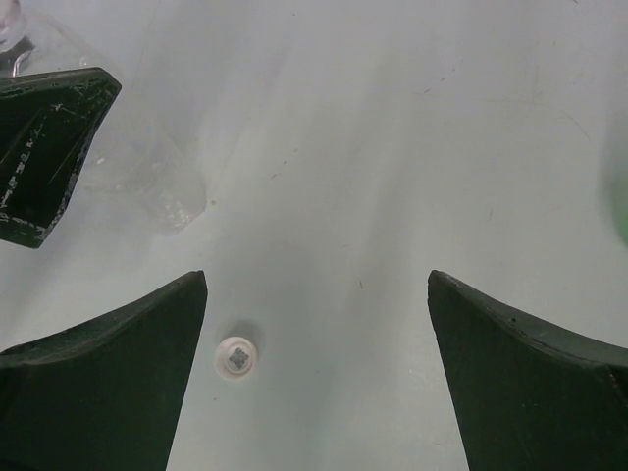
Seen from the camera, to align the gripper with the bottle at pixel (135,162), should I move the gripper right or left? left
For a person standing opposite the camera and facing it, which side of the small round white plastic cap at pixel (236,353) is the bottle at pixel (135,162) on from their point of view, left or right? right
